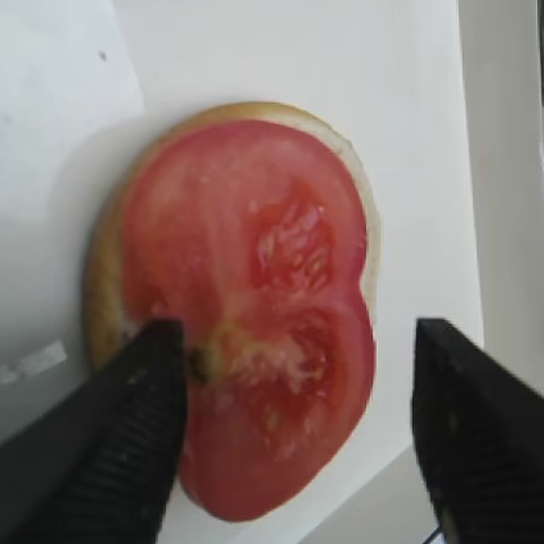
**Question:** How far does the hand have to reach forward to get level with the tomato slice?
**Answer:** approx. 2.0 cm

**Question:** To aim at the tomato slice, where should the TCP go, across and up or down?
**Answer:** left 1.1 cm, then up 0.1 cm

